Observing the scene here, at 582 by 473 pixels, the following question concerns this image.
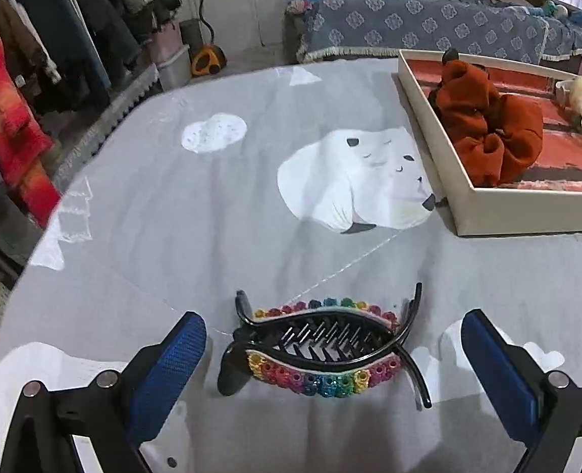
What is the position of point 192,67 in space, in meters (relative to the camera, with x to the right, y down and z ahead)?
(-0.997, -1.594, 2.579)

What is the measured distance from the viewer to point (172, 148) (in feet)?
0.81

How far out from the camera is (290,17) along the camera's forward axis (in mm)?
1995

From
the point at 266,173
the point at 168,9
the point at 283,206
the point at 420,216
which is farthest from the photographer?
the point at 168,9

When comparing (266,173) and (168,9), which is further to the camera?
(168,9)

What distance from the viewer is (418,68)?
28.6cm

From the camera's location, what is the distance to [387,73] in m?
0.30

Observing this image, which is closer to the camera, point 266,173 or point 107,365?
point 107,365

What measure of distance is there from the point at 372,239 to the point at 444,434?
0.338 feet

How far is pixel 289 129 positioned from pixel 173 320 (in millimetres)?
169

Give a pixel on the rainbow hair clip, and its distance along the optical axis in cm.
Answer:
(324,350), 11.6 cm

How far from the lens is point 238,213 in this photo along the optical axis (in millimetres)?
185

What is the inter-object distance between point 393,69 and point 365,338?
313mm

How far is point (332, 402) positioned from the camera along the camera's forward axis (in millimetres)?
110

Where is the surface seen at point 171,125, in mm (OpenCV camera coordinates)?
(-120, -106, 277)

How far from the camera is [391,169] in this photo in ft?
0.62

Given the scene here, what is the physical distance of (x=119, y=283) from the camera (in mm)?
161

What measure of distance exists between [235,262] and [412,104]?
19.6cm

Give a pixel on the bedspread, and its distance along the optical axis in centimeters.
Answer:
(179,219), 18.9 centimeters
